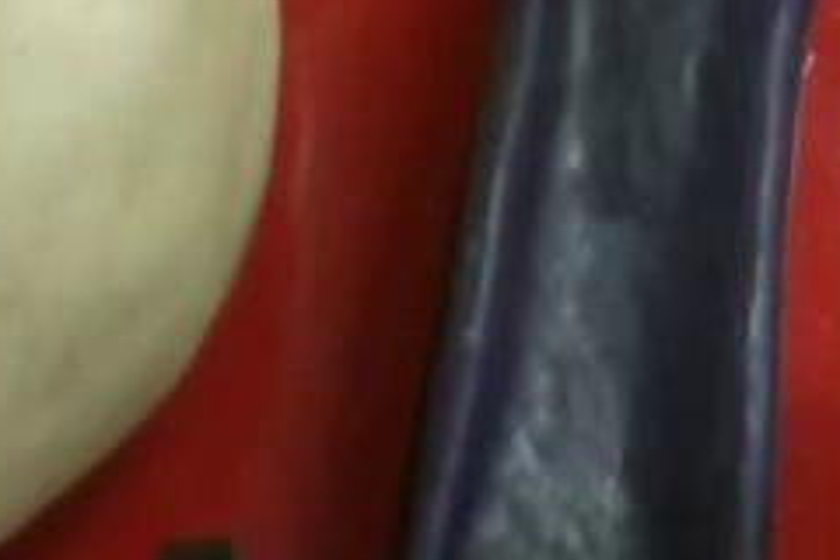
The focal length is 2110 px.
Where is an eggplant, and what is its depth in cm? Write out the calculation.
Location: (624, 397)
Edge pixels: (491, 122), (790, 161)
Span in pixels = sqrt((790 - 491)^2 + (161 - 122)^2) = 302 px
Physical span: about 2.8 cm
Distance = focal length * physical span / span in pixels = 2110 * 2.8 / 302 = 19.6 cm
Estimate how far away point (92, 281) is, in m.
0.19
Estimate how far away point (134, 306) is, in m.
0.20
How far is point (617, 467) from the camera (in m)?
0.19
